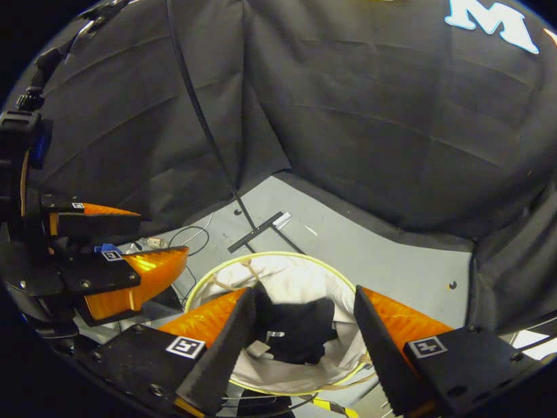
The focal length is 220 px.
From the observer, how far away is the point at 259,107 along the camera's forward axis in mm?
965

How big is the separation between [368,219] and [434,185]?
1.068ft

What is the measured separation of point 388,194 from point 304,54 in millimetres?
739

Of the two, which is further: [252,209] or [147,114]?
[252,209]

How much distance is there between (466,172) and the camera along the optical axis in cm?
54.3

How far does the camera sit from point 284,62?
2.237 ft

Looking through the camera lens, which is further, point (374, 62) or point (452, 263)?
point (452, 263)

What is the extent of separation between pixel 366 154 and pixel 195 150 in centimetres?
75.0

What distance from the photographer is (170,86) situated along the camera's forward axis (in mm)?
658

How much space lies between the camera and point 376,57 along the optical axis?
0.476m

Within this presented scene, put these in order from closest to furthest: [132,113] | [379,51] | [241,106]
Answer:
[379,51]
[132,113]
[241,106]

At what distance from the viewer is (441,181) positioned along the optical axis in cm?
63.7

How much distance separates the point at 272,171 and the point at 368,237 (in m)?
0.638

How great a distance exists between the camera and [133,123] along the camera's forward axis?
65.4 cm

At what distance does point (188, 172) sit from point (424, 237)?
112.2cm

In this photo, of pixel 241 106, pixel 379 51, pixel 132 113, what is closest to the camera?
pixel 379 51

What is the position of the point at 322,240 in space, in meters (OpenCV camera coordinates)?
(0.164, 0.138, 0.799)

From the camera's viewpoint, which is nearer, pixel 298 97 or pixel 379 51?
pixel 379 51

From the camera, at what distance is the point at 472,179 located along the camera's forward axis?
541 millimetres

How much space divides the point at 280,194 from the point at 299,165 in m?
0.199

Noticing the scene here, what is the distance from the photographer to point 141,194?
0.877 meters

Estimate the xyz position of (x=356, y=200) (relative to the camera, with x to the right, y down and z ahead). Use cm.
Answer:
(36.9, -4.6, 98.2)

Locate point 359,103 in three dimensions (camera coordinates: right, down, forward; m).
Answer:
(0.277, -0.424, 0.641)
